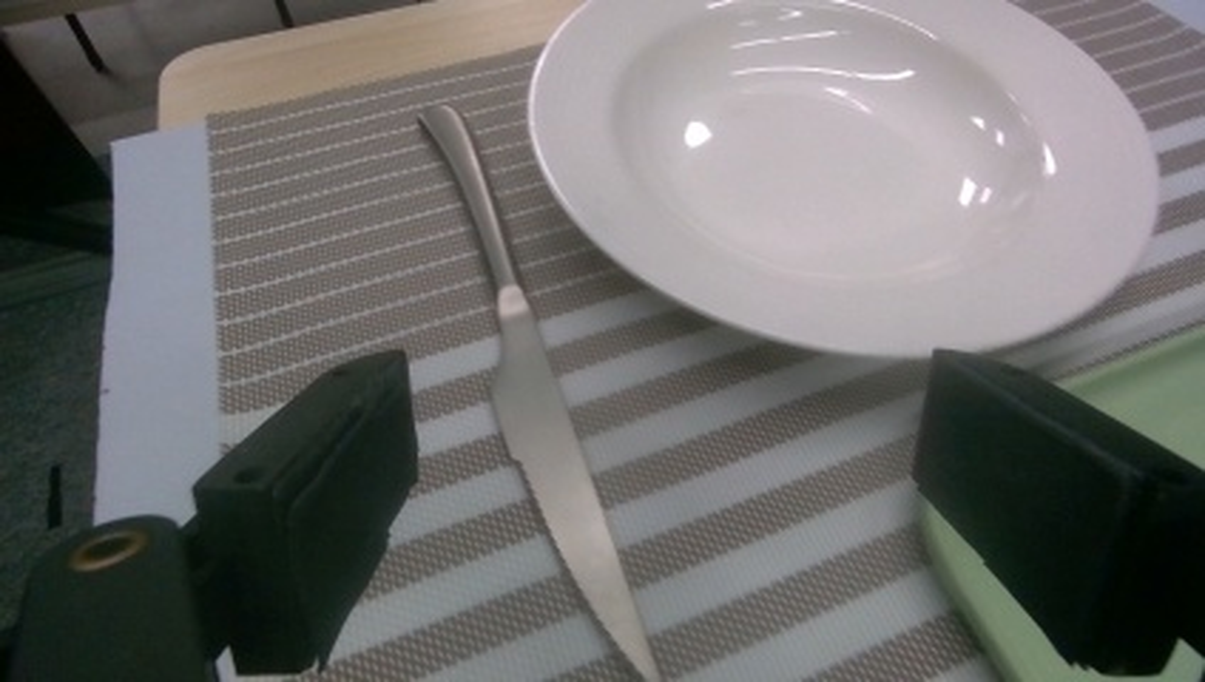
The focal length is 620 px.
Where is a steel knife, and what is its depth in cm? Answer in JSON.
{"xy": [549, 427], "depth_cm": 18.4}
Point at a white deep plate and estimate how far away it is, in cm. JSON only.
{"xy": [836, 152], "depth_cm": 24.2}
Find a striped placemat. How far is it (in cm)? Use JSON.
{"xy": [328, 242], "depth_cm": 22.5}
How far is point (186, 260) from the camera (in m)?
0.22
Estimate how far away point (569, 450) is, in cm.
18.0
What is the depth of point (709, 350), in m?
0.20
